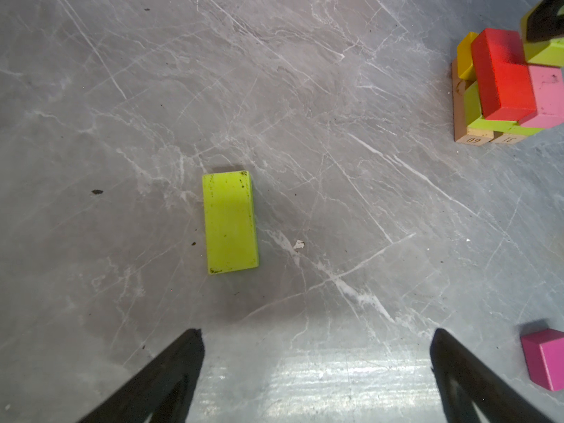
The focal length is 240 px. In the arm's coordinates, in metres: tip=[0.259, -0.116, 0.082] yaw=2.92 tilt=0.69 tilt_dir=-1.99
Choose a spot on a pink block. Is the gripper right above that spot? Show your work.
Pink block: at (552, 359)
Spot straight below the gripper: (298, 309)
Offset right in the picture ≈ 0.181 m
Offset up in the picture ≈ -0.035 m
Picture right, in the arm's axes = (cos(yaw), sin(yaw)) = (cos(2.92), sin(2.92)) = (-0.976, 0.220)
Picture up, in the arm's axes = (-sin(yaw), cos(yaw)) = (-0.220, -0.976)
Move = offset right × picture right + offset up × picture up = 0.181 × (-0.976, 0.220) + (-0.035) × (-0.220, -0.976) = (-0.169, 0.074) m
Target = tip + move = (0.259, -0.116) + (-0.169, 0.074) = (0.090, -0.042) m
Length of the move = √((-0.169)² + 0.074²) = 0.184 m
Lined up (within 0.02 m)? 0.184 ≥ 0.02, so no
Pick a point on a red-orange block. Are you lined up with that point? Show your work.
Red-orange block: at (502, 75)
Spot straight below the gripper: (298, 309)
Offset right in the picture ≈ 0.138 m
Offset up in the picture ≈ 0.148 m
Picture right, in the arm's axes = (cos(yaw), sin(yaw)) = (cos(2.92), sin(2.92)) = (-0.976, 0.220)
Picture up, in the arm's axes = (-sin(yaw), cos(yaw)) = (-0.220, -0.976)
Move = offset right × picture right + offset up × picture up = 0.138 × (-0.976, 0.220) + 0.148 × (-0.220, -0.976) = (-0.167, -0.114) m
Target = tip + move = (0.259, -0.116) + (-0.167, -0.114) = (0.092, -0.230) m
Length of the move = √((-0.167)² + (-0.114)²) = 0.202 m
Lined up (within 0.02 m)? 0.202 ≥ 0.02, so no
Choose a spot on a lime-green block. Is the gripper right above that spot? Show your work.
Lime-green block: at (227, 188)
Spot straight below the gripper: (298, 309)
Offset right in the picture ≈ -0.048 m
Offset up in the picture ≈ 0.074 m
Picture right, in the arm's axes = (cos(yaw), sin(yaw)) = (cos(2.92), sin(2.92)) = (-0.976, 0.220)
Picture up, in the arm's axes = (-sin(yaw), cos(yaw)) = (-0.220, -0.976)
Move = offset right × picture right + offset up × picture up = -0.048 × (-0.976, 0.220) + 0.074 × (-0.220, -0.976) = (0.031, -0.083) m
Target = tip + move = (0.259, -0.116) + (0.031, -0.083) = (0.290, -0.199) m
Length of the move = √(0.031² + (-0.083)²) = 0.089 m
Lined up (within 0.02 m)? 0.089 ≥ 0.02, so no
